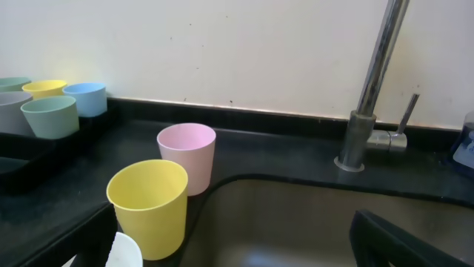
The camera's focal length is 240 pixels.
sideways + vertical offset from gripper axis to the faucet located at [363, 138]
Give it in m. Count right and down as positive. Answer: [+0.193, +0.107]
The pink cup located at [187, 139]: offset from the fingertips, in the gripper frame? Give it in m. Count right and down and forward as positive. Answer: [-0.077, +0.101, +0.238]
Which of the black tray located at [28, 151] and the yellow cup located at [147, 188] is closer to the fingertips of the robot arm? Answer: yellow cup
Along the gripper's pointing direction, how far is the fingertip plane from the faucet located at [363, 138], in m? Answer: 0.259
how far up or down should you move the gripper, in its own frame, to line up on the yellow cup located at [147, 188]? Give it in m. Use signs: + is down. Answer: +0.106
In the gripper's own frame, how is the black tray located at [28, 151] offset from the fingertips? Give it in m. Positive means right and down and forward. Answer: [-0.341, +0.134, +0.251]
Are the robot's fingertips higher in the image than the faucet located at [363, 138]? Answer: no
